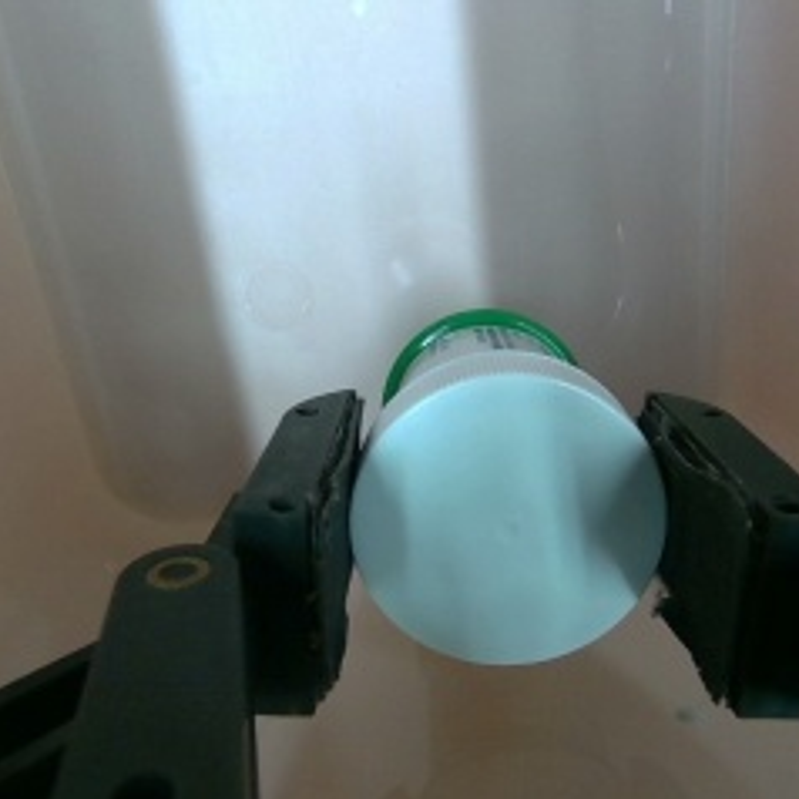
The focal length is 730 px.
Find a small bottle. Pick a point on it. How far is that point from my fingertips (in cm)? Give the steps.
Where the fingertips would meet: at (492, 444), depth ≈ 11.2 cm
Small bottle: at (508, 495), depth ≈ 7.5 cm
Ahead = object depth - fingertip depth = 7.5 - 11.2 = -3.7 cm
Right of the fingertips ≈ -0.1 cm
Down from the fingertips ≈ 0.3 cm
Total distance = sqrt(ahead^2 + right^2 + down^2) = sqrt((-3.7)^2 + (-0.1)^2 + 0.3^2) = 3.7 cm
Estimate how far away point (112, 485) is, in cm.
16.4
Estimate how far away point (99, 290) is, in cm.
15.0
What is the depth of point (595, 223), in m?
0.152
